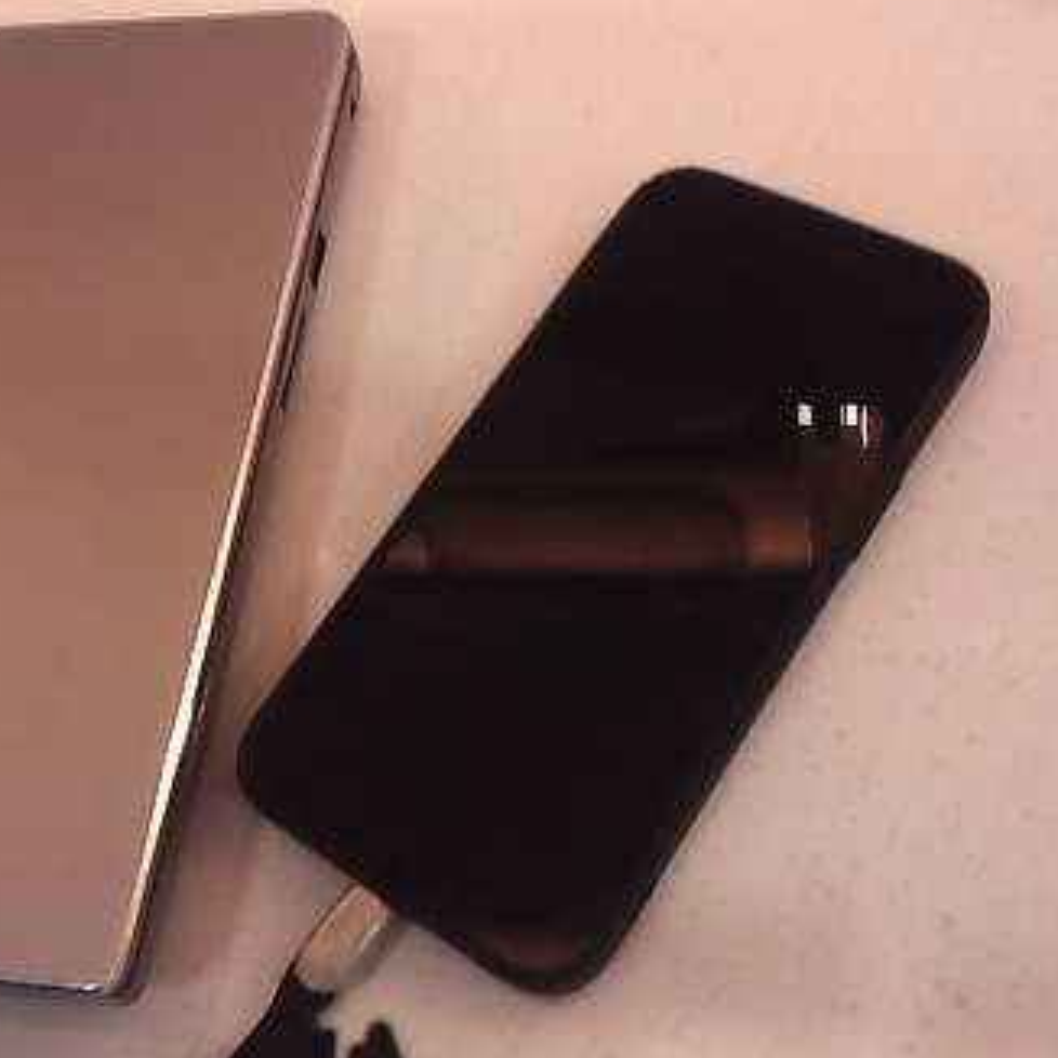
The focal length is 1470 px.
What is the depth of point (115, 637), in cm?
28.1
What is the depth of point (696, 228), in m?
0.314
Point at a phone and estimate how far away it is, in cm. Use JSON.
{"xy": [501, 735], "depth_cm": 26.8}
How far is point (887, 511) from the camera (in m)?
0.283
